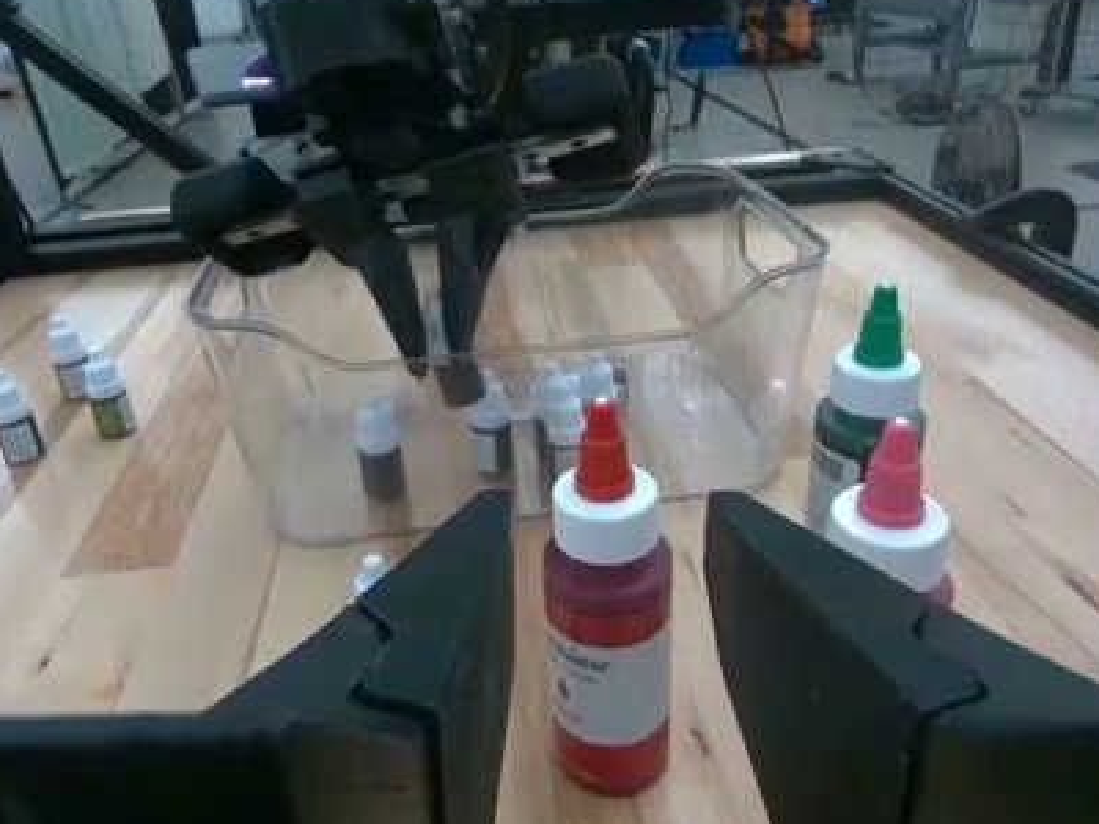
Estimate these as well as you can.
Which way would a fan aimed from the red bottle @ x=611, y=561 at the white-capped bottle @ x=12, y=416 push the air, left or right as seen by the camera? Left.
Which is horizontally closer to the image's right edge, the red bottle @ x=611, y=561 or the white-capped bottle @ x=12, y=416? The red bottle.
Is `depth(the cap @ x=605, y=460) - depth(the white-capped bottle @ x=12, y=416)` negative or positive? Negative.
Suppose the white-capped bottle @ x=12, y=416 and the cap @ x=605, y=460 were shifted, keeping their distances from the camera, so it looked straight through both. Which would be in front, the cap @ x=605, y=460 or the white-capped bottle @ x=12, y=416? The cap.
